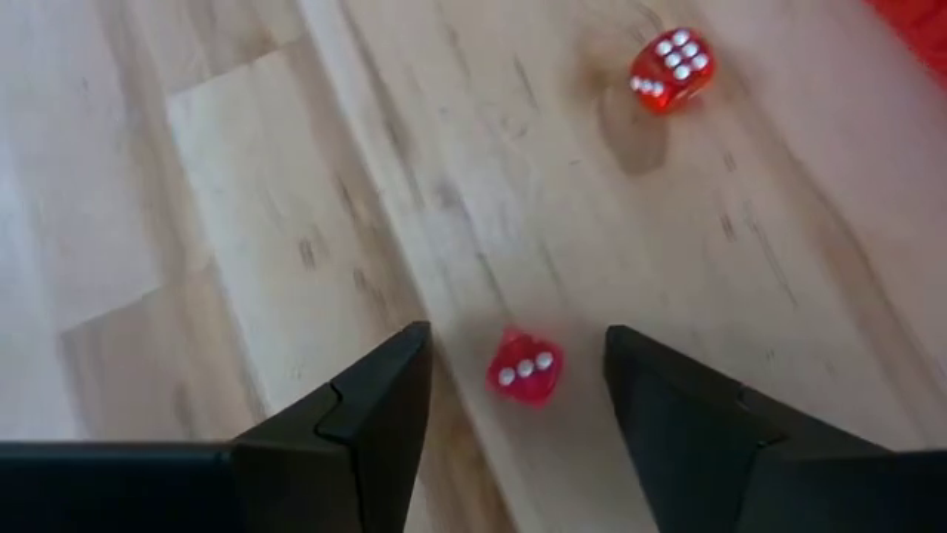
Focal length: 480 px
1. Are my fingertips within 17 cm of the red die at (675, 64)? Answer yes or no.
Yes
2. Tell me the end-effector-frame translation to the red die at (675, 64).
Right by 3.4 cm, up by 6.2 cm, forward by 1.9 cm
